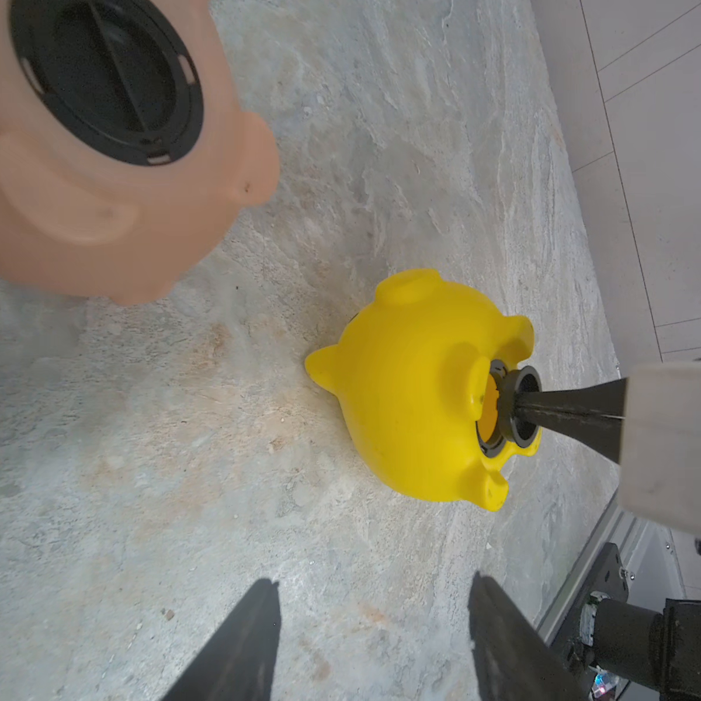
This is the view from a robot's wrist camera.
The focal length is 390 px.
Please estimate how far the fitted plug lies ahead of the gripper tips along its pointing axis. Reply in plain English.
Looking down the gripper's axis, the fingertips are behind the fitted plug by 6.4 cm.

To point the jaws dead-on at the fitted plug, how much should they move horizontally and vertically in the gripper frame? Reply in plain English.
Lining up the fingers on the fitted plug means moving them 7.2 cm to the left and 10.6 cm up.

